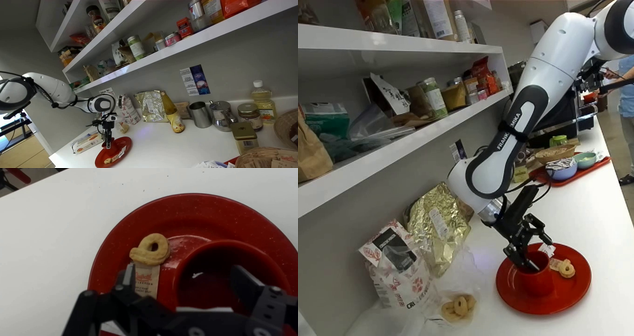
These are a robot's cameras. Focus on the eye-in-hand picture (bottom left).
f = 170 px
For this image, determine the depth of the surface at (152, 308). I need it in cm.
It's 8.9 cm away.
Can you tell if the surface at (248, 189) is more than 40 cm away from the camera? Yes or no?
No.
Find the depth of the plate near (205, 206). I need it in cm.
21.7 cm from the camera.
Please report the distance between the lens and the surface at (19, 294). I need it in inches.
The surface at (19, 294) sits about 10.4 in away.
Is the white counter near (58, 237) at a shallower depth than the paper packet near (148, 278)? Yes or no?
No.
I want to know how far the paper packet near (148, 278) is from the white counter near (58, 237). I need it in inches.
Estimated: 6.3 in.
